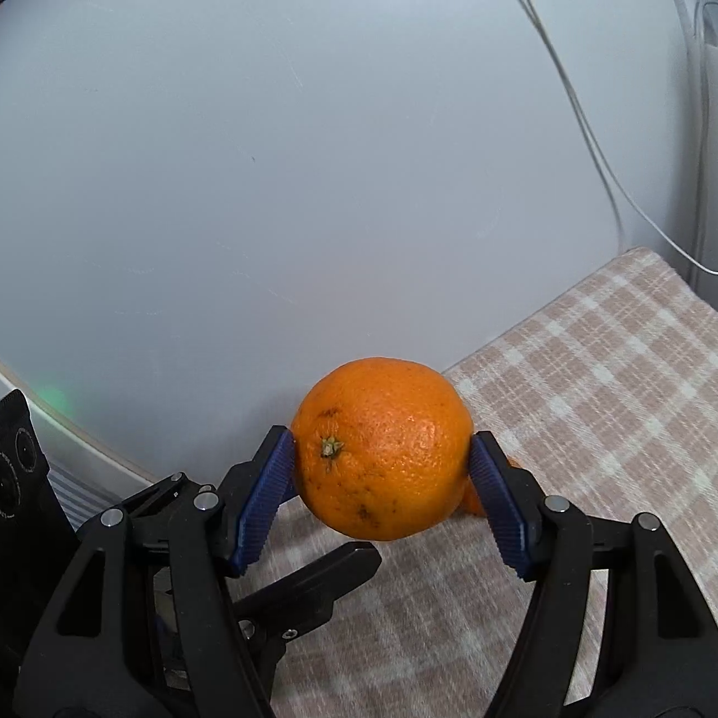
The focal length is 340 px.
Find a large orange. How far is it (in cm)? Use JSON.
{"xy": [381, 448], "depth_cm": 9.7}
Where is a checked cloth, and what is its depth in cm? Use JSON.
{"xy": [623, 420], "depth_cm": 15.3}
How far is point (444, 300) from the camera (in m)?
0.202
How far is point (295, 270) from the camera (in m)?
0.162
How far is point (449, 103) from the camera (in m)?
0.130
